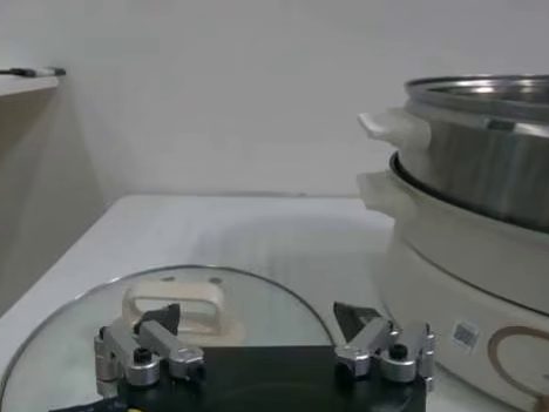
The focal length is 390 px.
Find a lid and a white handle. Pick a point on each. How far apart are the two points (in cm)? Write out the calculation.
Lid: pixel (249, 315), depth ~ 38.9 cm
White handle: pixel (392, 126), depth ~ 30.0 cm
Difference in the image plane ~ 20.1 cm
Depth difference = 38.9 - 30.0 = 8.9 cm
Straight-line distance = sqrt(difference in the image plane**2 + depth difference**2) = sqrt(20.1**2 + 8.9**2) = 22.0 cm
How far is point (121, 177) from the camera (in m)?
0.72
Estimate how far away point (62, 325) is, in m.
0.38
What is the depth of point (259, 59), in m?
0.61
